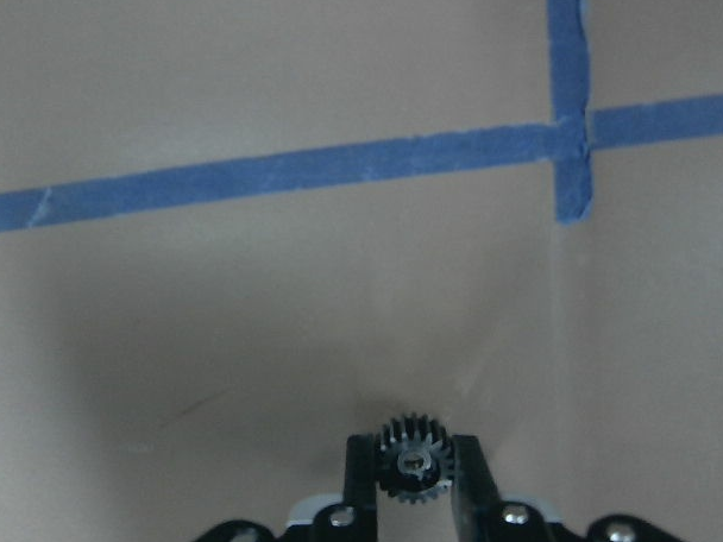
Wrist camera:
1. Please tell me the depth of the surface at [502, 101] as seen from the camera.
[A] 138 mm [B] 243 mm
A
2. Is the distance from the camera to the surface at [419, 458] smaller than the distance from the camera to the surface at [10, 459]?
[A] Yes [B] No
A
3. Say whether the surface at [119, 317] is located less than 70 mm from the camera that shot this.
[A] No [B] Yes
A
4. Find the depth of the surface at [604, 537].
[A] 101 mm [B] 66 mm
A
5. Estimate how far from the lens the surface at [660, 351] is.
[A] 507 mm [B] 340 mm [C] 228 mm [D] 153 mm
D
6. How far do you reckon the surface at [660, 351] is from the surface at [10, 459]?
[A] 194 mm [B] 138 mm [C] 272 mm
A
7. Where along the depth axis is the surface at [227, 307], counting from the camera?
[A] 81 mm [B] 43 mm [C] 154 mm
C
